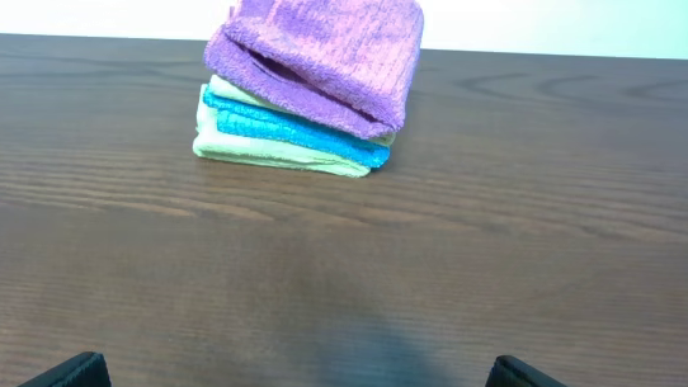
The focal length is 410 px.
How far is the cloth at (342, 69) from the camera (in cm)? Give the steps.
Real size ≈ 15.1 cm
Opposite edges: (211, 69), (414, 69)
Size in the image = 414 - 211 = 203 px
Distance = focal length × real size / size in the image = 410 × 15.1 / 203 = 30.5 cm
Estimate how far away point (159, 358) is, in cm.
24.2
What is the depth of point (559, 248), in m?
0.306
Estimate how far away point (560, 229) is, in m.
0.320
